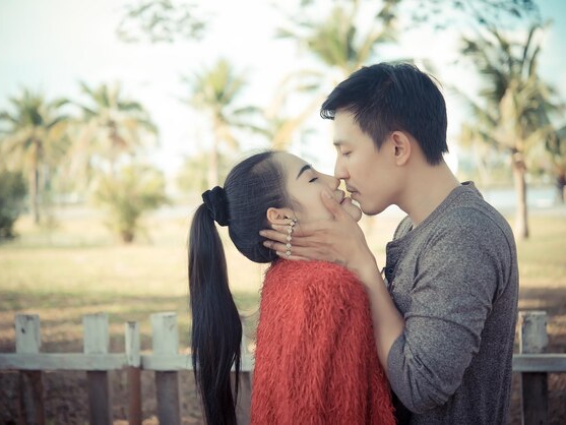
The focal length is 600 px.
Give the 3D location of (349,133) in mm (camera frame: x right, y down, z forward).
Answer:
(216, -257, 1960)

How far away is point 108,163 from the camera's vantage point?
3570cm

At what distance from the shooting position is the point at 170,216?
5642 cm

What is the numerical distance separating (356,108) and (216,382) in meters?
1.18

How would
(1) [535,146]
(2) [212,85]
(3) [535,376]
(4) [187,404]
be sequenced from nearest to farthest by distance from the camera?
(3) [535,376]
(4) [187,404]
(1) [535,146]
(2) [212,85]

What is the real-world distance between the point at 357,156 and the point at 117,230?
23.5 metres

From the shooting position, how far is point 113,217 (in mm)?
24253

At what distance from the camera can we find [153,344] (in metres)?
3.30

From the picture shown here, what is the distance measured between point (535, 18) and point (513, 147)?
16.5 metres

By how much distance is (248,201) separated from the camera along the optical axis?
7.05 feet

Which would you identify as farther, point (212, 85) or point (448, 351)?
point (212, 85)

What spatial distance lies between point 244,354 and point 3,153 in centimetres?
4003

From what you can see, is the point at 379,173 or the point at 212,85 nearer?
the point at 379,173

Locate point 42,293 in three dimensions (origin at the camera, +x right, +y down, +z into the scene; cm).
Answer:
(-476, 160, 1179)

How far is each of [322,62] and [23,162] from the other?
83.9 ft

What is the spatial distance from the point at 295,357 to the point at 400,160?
71cm

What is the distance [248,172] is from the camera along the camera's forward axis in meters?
2.19

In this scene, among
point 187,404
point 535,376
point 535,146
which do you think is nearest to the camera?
point 535,376

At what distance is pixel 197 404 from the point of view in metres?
5.51

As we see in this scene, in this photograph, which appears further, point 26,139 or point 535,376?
point 26,139

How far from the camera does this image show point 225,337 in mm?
2306

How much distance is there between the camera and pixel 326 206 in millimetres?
2013

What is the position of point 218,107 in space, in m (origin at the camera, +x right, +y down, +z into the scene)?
(-3.67, -6.03, 34.31)
